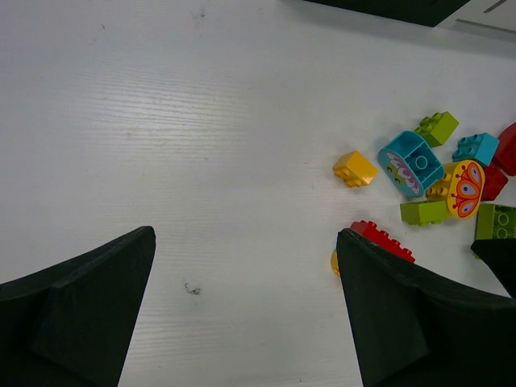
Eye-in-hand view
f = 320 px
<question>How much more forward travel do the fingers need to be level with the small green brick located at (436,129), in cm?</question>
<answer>Roughly 17.6 cm ahead of the tips.</answer>
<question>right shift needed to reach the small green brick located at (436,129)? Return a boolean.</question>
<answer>true</answer>
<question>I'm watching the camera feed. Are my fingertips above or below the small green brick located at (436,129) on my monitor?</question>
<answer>In the picture, the fingertips are below the small green brick located at (436,129).</answer>
